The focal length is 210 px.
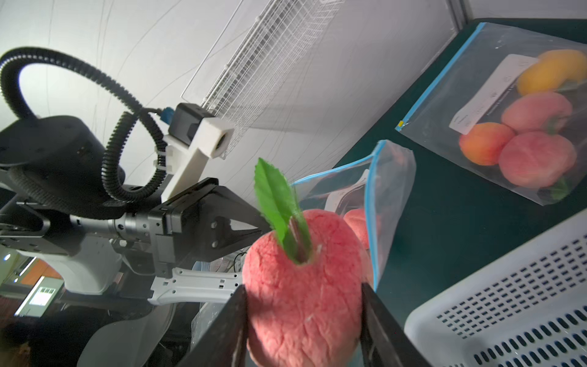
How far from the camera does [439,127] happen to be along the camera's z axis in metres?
0.46

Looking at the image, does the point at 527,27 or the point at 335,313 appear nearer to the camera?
the point at 335,313

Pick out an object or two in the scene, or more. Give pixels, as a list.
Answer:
- green leaf (276,196)

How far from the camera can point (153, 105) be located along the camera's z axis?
1.637 feet

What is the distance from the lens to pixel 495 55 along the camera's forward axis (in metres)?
0.41

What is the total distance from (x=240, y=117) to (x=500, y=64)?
1.787ft

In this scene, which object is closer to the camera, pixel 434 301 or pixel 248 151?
pixel 434 301

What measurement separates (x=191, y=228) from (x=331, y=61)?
50.6cm

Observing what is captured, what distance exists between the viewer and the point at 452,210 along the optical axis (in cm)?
38.3

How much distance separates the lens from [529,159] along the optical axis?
0.28 metres

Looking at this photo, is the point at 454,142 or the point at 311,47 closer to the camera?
the point at 454,142

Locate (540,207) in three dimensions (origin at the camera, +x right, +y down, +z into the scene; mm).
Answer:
(355, 39, 304)

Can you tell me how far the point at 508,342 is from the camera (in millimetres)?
263

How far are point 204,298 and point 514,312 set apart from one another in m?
0.48

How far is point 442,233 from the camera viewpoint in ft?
1.23

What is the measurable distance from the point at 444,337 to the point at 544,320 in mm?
114

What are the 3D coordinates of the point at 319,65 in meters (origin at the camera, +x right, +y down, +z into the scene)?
(0.050, -0.274, 0.530)

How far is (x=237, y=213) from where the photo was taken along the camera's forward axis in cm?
19.7
